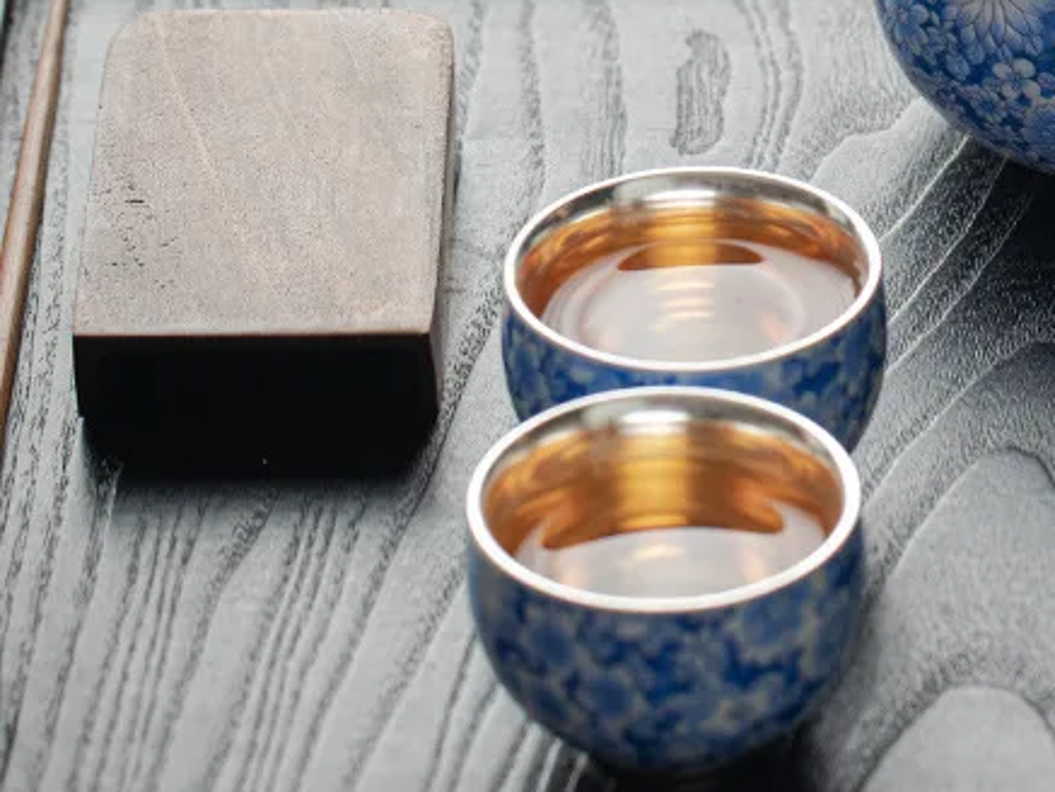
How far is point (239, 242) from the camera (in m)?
0.93
